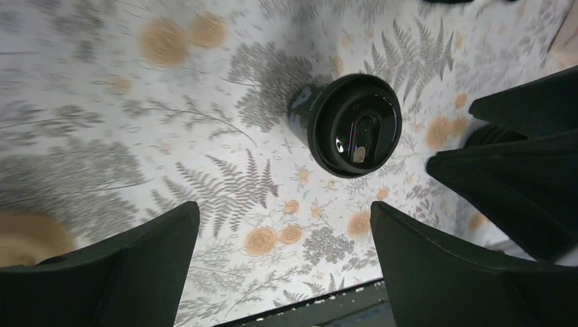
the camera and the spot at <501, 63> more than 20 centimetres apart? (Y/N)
Y.
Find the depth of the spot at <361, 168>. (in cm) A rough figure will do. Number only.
24
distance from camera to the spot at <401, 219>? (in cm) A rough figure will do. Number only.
11
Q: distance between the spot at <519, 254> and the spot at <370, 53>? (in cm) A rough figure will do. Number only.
58
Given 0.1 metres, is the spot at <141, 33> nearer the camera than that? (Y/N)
N.
